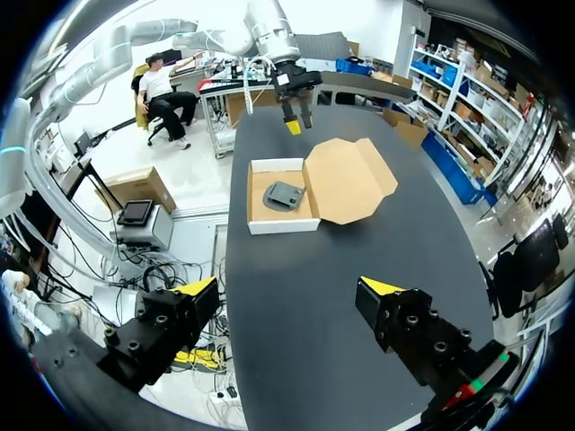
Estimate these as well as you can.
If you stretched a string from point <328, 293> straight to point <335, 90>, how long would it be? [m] Roughly 2.126m in a straight line.
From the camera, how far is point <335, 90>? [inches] Roughly 67.8in from the viewpoint.
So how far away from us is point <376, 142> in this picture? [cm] The camera is 64.8cm from point <376, 142>.
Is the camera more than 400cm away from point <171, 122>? nope
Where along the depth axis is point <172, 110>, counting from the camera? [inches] Looks like 64.6in.
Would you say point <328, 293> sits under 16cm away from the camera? nope
